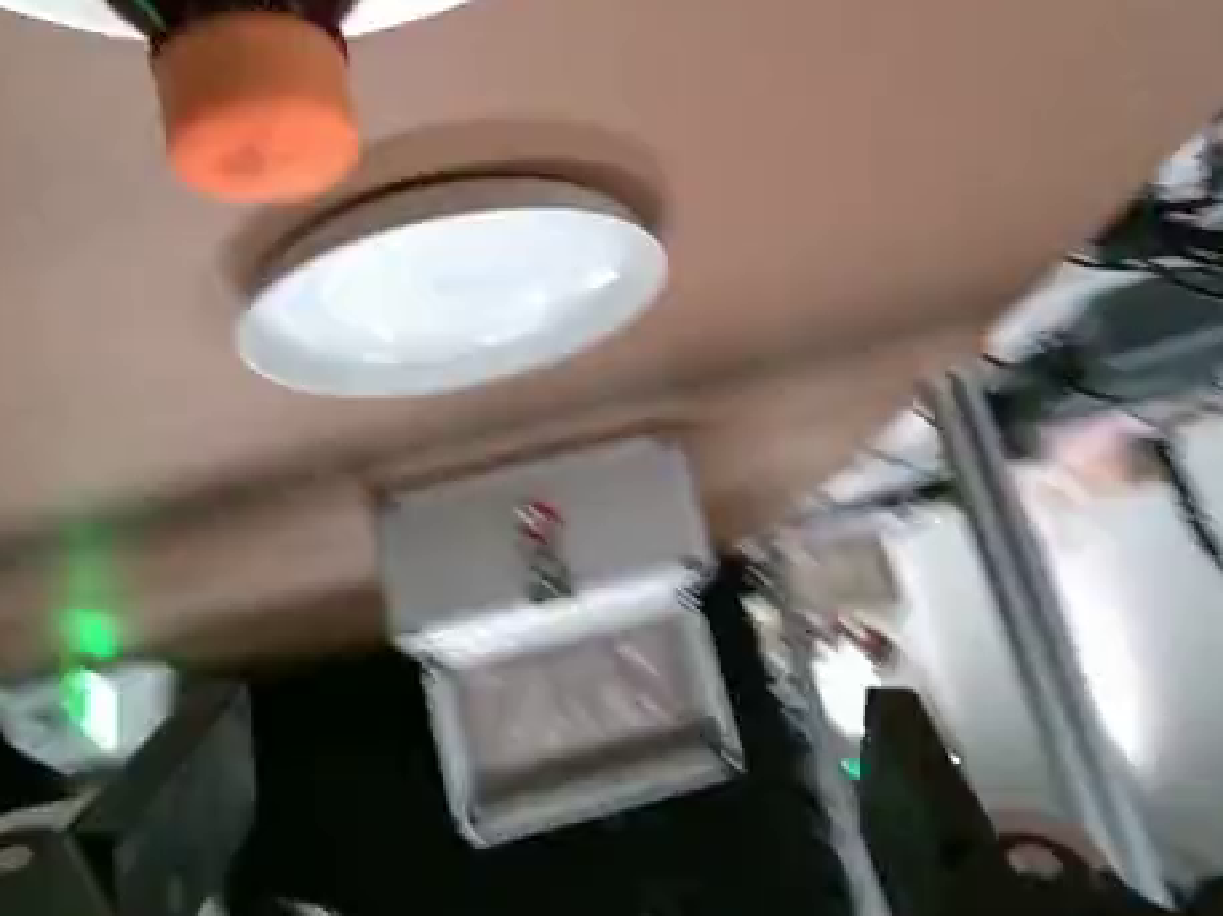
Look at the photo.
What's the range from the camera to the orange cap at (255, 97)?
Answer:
approximately 140 millimeters
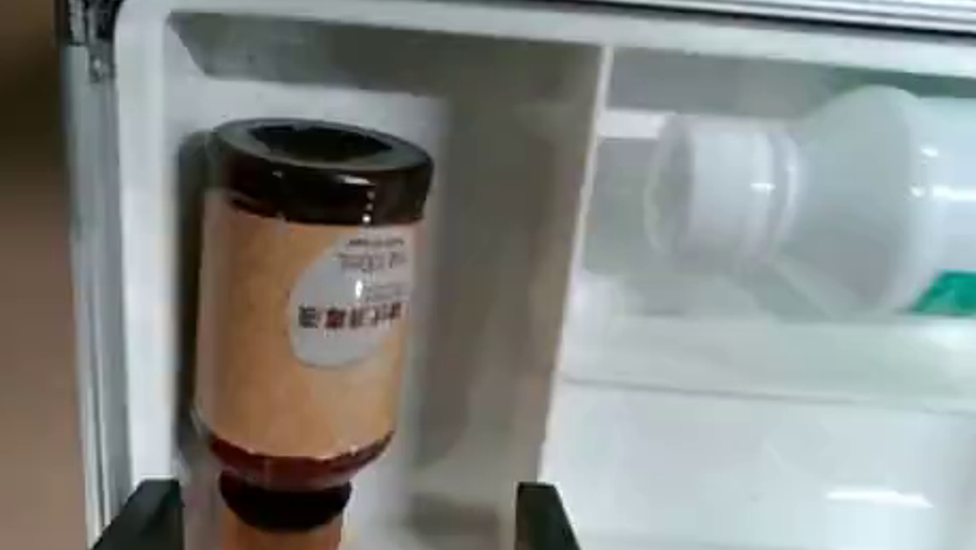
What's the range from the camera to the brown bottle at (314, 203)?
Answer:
approximately 147 millimeters
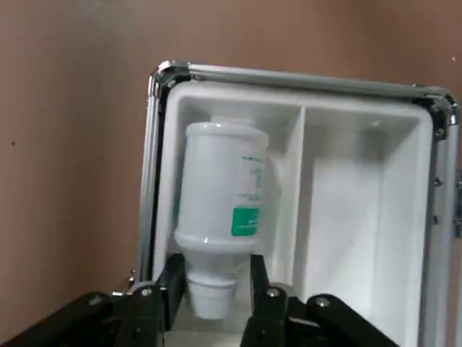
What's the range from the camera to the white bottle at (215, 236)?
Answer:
approximately 133 millimeters
